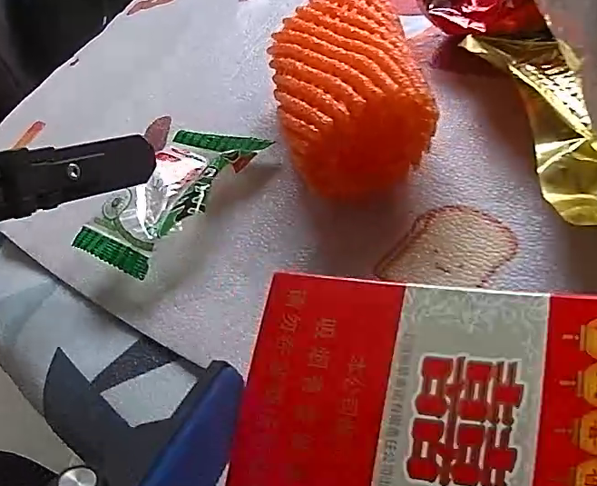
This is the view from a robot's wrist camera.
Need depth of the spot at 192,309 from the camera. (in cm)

about 22.6 cm

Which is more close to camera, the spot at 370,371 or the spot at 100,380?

the spot at 370,371

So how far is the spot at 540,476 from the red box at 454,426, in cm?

about 1.9 cm

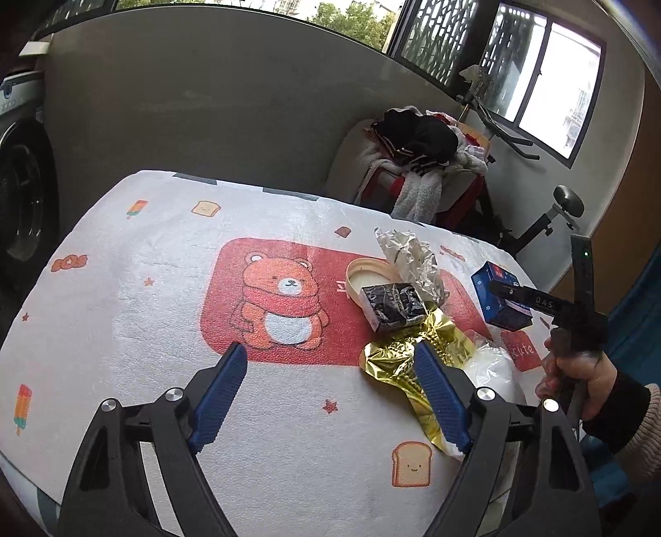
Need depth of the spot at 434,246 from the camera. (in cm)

about 46.6 cm

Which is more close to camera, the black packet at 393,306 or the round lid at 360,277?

the black packet

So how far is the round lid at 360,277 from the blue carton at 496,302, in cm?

about 18.2 cm

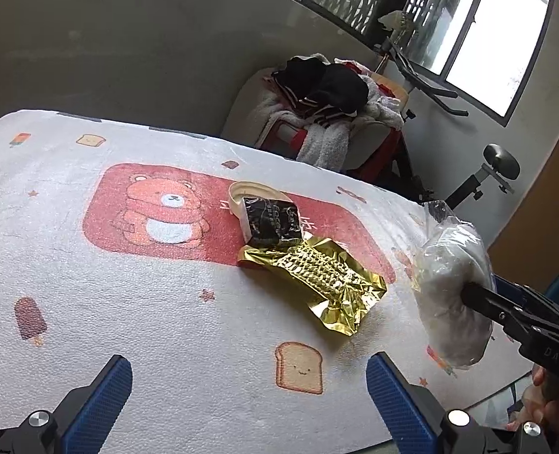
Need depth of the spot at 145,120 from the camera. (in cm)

about 107.5 cm

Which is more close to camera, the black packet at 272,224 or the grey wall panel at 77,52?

the black packet

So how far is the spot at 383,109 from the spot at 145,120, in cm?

about 93.5 cm

